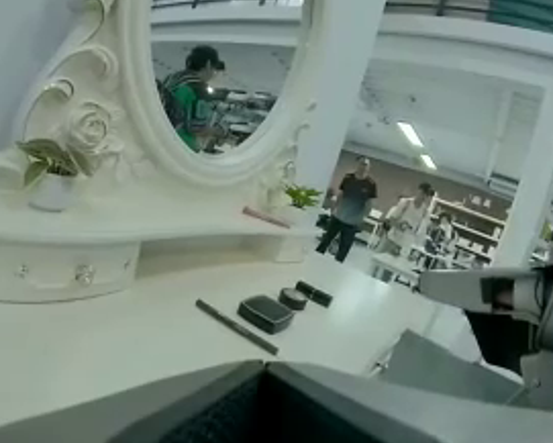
The Euclidean distance from the pencil at x=231, y=325 to the spot at x=333, y=33 measures 793 mm.
Depth-wise, of the pencil at x=231, y=325 and the spot at x=170, y=139, the nearer is the pencil at x=231, y=325.
The spot at x=105, y=190 is at a depth of 418 mm.
From the lens, the spot at x=354, y=433 is about 67 mm away.
Comparing the spot at x=362, y=127 with the spot at x=543, y=266, the nearer to the camera is the spot at x=543, y=266.
From the camera's viewpoint, the closer of the spot at x=515, y=294 and the spot at x=333, y=33 is the spot at x=515, y=294.
distance from the spot at x=105, y=190 to the spot at x=515, y=294 is roughly 489 mm
